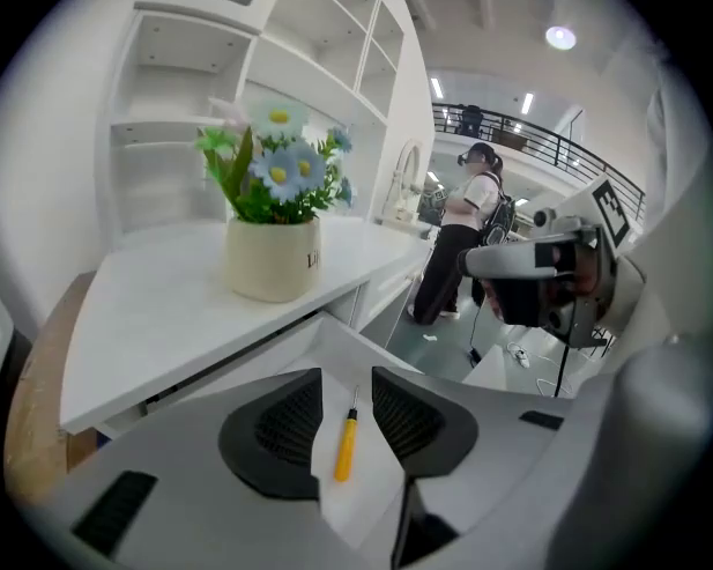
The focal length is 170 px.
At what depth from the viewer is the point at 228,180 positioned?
3.72 inches

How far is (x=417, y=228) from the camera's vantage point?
1.357m

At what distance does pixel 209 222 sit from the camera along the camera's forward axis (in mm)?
367

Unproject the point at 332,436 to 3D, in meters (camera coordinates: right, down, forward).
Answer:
(-0.036, 0.236, 0.219)

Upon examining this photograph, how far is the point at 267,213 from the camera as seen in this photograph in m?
0.129

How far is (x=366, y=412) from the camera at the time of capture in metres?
0.261

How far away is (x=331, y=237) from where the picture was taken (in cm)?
44.0

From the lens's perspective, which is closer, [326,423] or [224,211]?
[326,423]

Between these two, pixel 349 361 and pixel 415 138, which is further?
pixel 415 138

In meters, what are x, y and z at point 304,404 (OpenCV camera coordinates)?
(-0.029, 0.068, 0.086)

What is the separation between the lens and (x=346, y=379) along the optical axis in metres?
0.307

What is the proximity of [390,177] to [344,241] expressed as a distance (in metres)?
1.339

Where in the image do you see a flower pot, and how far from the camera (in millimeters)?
[272, 258], 146 millimeters

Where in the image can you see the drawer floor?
(358, 503)

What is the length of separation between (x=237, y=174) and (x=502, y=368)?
33.8 cm

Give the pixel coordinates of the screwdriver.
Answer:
(346, 443)

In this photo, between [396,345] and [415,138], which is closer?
[396,345]

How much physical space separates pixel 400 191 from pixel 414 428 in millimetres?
1779

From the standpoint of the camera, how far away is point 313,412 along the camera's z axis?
0.095 meters

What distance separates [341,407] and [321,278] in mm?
222

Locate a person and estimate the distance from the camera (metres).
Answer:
(461, 242), 1.063 metres
